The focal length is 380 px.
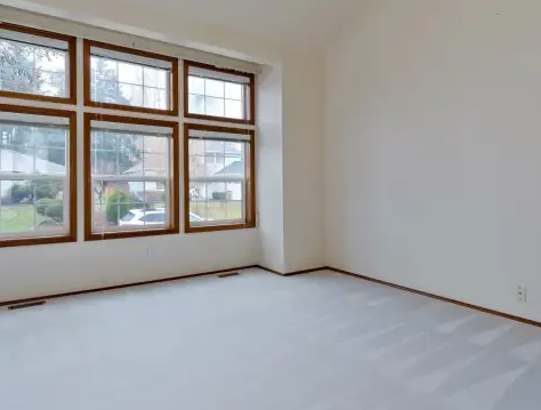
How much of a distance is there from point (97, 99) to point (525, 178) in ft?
13.3

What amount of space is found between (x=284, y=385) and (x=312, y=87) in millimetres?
3677

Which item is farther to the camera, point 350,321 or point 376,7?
point 376,7

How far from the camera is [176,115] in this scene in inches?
171

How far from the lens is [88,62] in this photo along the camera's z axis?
373 centimetres

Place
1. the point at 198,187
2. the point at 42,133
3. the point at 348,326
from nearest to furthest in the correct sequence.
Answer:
the point at 348,326 → the point at 42,133 → the point at 198,187

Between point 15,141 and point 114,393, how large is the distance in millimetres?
2675

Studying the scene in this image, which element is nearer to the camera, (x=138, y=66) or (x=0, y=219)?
(x=0, y=219)

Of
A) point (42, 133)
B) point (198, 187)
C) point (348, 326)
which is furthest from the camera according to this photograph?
point (198, 187)

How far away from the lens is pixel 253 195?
5.07 meters

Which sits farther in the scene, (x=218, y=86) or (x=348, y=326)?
(x=218, y=86)

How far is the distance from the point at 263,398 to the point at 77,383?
1054 mm

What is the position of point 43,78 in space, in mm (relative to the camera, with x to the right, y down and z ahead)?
(-2224, -1245, 3574)

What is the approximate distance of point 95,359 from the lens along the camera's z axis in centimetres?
245

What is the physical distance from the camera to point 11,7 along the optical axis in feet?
10.2

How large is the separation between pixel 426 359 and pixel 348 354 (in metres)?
0.48

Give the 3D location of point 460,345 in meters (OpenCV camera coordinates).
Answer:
(1.31, 0.96, 2.70)

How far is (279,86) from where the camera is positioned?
456 cm

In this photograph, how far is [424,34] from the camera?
3727mm

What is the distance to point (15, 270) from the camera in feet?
11.5

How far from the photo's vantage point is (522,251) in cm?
316

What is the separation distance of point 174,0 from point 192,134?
58.6 inches

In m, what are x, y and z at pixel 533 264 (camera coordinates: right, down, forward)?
(2.10, 0.47, 3.10)
